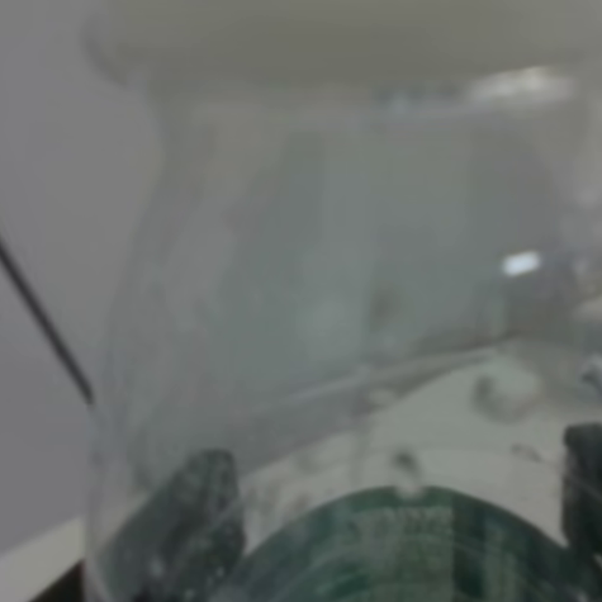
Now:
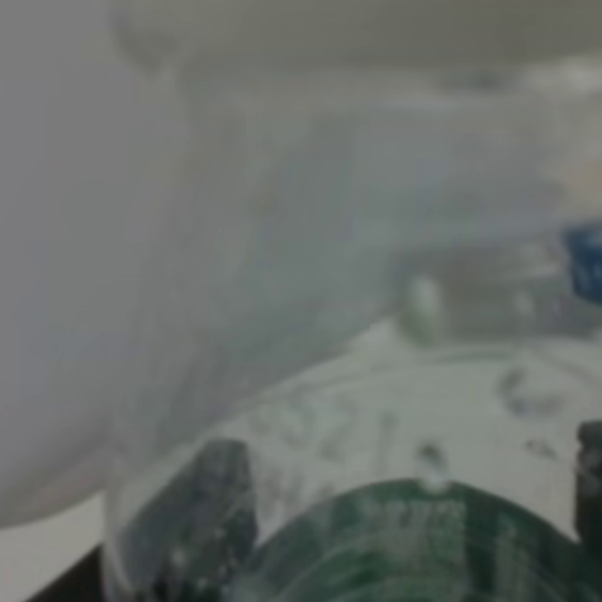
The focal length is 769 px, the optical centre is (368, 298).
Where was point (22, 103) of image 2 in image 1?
[203, 220]
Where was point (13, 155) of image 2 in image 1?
[193, 254]
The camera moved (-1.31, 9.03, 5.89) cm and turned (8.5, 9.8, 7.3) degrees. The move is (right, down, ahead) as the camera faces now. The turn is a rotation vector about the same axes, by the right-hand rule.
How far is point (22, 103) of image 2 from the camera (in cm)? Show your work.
In image 1: (203, 220)
Lens distortion: small
With the camera's turn undone = (203, 220) rotated by (-8.5, -9.8, -7.3) degrees = (58, 365)
Shift in y = 365 - 103 = 262 px
Pixels from centre = 365 - 298 = 67 px
Depth = (focal length * move down - pixels from centre * move ahead) / shift = (769 * 9.03 - 67 * 5.89) / 262 = (6944.07 - 394.63) / 262 = 6549.44 / 262 = 25.0 cm
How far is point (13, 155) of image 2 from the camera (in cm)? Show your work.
In image 1: (193, 254)
Lens distortion: small
With the camera's turn undone = (193, 254) rotated by (-8.5, -9.8, -7.3) degrees = (49, 402)
Shift in y = 402 - 155 = 247 px
Pixels from centre = 402 - 298 = 104 px
Depth = (focal length * move down - pixels from centre * move ahead) / shift = (769 * 9.03 - 104 * 5.89) / 247 = (6944.07 - 612.56) / 247 = 6331.51 / 247 = 25.6 cm
